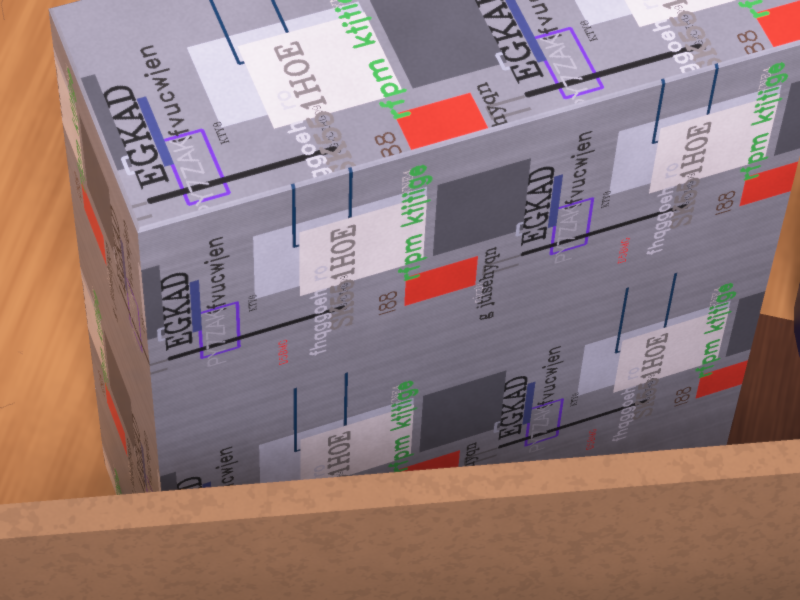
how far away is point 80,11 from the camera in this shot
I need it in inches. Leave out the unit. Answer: 22.8
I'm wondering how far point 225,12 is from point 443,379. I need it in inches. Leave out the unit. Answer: 4.5
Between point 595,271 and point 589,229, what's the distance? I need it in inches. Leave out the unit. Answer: 0.7
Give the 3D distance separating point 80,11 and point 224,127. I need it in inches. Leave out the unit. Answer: 1.8
